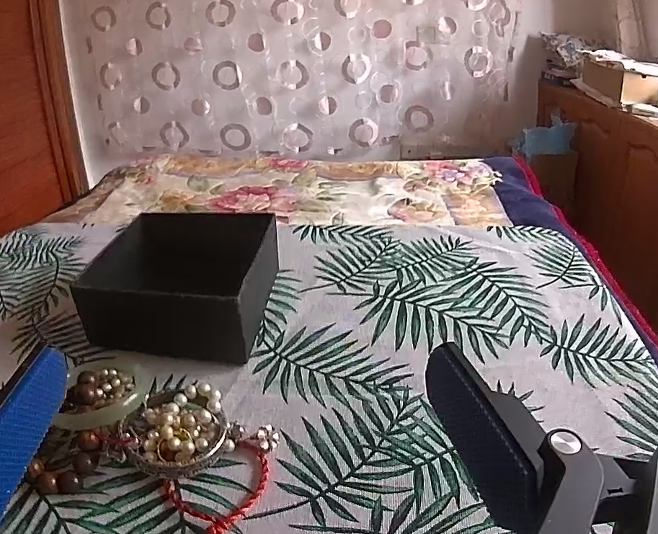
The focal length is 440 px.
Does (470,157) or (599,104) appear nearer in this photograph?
(599,104)

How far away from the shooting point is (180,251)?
0.381m

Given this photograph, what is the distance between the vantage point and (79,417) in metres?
0.202

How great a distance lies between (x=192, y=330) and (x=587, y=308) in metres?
0.313

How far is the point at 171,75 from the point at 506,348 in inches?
85.86

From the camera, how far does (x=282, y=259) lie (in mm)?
415

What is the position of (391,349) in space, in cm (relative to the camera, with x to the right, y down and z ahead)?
(4.5, 5.8, 30.8)

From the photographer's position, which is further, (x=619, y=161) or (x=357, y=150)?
(x=357, y=150)

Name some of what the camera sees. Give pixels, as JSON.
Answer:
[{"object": "open black box", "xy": [181, 287]}, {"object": "red cord bracelet", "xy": [231, 503]}, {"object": "pale green bangle", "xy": [112, 398]}]

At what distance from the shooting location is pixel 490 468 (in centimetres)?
8.0

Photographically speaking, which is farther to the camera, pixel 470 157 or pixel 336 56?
pixel 470 157

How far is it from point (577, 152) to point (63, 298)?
1.964m

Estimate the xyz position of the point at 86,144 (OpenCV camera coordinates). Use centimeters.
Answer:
(-134.6, -68.0, 215.6)

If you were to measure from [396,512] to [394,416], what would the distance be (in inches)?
2.58

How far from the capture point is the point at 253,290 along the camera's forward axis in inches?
11.96

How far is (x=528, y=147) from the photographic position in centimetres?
171.0

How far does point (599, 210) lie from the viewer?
5.097ft

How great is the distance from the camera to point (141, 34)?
6.155 ft
